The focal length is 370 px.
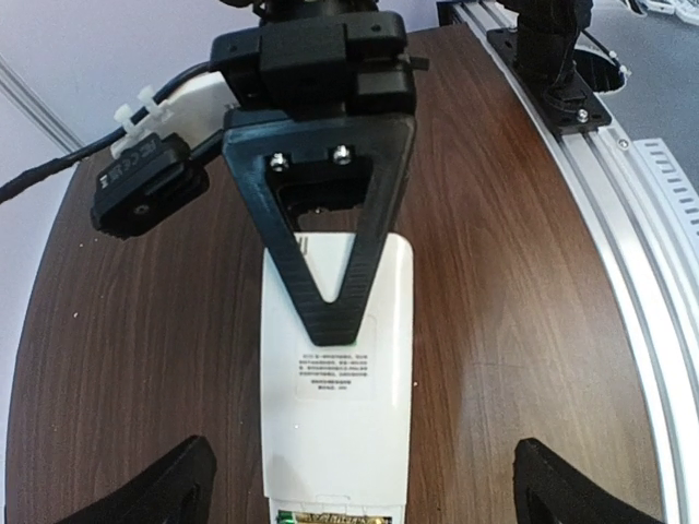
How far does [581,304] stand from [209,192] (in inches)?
14.42

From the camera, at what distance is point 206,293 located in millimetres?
309

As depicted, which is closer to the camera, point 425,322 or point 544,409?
point 544,409

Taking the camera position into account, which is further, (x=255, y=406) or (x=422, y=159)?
(x=422, y=159)

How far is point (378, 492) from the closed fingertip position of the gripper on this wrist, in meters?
0.04

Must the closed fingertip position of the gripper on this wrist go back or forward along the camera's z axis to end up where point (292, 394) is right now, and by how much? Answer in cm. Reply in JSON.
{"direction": "forward", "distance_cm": 3.2}

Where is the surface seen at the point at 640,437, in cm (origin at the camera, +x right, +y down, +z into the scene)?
(18.4, 10.7, 17.5)

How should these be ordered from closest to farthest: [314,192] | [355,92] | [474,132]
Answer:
[355,92], [314,192], [474,132]

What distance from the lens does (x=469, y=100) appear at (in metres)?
0.34

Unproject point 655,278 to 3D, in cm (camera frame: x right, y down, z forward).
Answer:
(22.3, 0.4, 21.5)

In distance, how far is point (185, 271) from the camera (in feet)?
1.08

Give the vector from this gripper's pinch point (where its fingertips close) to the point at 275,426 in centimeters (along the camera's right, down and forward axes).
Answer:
(-3.2, 0.3, 3.2)

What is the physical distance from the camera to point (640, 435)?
0.18 metres

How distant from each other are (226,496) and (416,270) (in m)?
0.22

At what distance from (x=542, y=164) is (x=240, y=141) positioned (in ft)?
0.87

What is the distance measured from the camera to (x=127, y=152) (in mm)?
129

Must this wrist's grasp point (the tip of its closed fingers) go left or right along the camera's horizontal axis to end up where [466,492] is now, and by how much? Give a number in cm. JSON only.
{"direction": "right", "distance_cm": 6.6}

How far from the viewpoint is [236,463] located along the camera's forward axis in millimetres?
236

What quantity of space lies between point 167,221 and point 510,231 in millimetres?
346

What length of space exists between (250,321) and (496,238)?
0.666ft

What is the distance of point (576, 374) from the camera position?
20.7cm

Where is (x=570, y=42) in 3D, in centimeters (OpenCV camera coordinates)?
(20.1, -21.9, 26.2)

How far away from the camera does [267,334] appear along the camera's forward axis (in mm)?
128

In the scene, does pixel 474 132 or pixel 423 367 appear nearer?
pixel 423 367

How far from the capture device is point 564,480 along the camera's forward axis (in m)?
0.07

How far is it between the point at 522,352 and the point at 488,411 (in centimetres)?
4.5

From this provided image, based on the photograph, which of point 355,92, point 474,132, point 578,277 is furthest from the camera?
point 474,132
